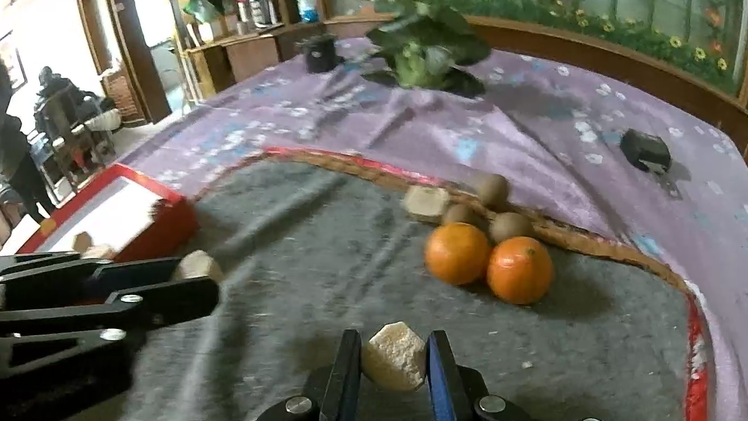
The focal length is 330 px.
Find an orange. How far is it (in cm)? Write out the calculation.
Location: (520, 264)
Opposite edges: (520, 236), (520, 304)
Span in the image = 304 − 236 = 68 px
Physical span ≈ 3.4 cm
Distance from the camera = focal length × physical span ÷ span in the image = 330 × 3.4 ÷ 68 = 16.5 cm
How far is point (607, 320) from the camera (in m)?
0.153
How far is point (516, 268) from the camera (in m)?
0.151
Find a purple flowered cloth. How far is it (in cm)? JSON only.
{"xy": [547, 125], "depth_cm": 31.2}
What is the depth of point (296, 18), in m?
1.303
